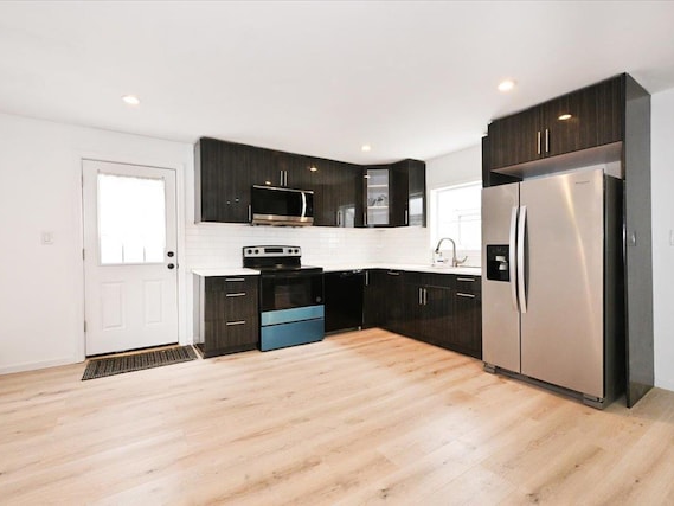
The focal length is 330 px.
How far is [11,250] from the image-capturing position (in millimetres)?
2978

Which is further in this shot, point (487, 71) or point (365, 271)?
point (365, 271)

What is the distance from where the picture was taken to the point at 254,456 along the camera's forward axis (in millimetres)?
1795

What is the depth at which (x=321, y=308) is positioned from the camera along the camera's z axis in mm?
3993

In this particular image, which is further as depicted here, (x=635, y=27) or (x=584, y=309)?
(x=584, y=309)

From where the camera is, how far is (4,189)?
9.65ft

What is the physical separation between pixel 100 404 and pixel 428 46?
3.31 meters

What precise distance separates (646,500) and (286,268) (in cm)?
319

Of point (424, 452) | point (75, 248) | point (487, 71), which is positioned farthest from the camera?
point (75, 248)

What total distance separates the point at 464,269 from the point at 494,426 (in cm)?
180

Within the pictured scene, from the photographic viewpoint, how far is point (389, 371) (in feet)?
9.88

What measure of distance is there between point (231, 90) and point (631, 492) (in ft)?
11.1

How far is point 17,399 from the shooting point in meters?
2.44

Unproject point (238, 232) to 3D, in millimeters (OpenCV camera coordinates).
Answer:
(-1248, -256, 4143)

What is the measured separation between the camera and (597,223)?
2323mm

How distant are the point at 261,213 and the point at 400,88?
2093 millimetres

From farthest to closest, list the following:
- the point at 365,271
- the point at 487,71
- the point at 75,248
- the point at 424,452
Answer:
the point at 365,271 → the point at 75,248 → the point at 487,71 → the point at 424,452

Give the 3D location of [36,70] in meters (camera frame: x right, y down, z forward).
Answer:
(-2.08, -1.26, 2.23)

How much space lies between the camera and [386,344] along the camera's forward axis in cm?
385

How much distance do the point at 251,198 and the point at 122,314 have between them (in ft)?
6.18

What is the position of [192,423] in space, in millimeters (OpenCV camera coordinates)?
(-944, 1113, 2127)

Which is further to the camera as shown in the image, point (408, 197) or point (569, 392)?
point (408, 197)

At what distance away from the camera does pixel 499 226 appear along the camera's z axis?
2856mm
